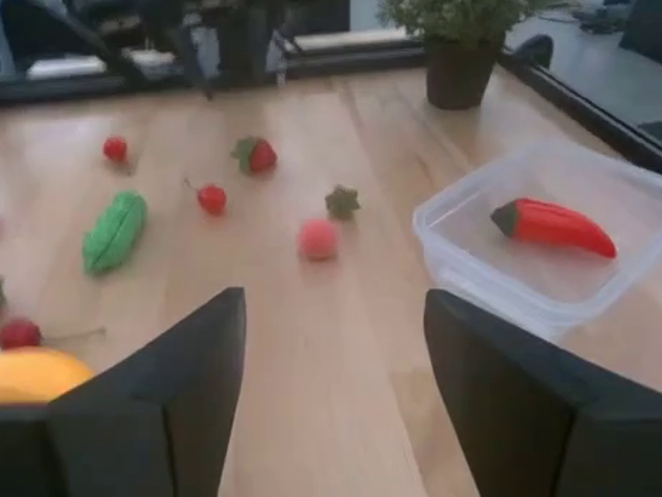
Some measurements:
Query: For grasp planning: is the width of the red pepper less than 0.04 metres?
Result: yep
Query: Which way should someone move the red pepper so it appears centred left-to-right in the photo, with the camera unchanged?
Result: left
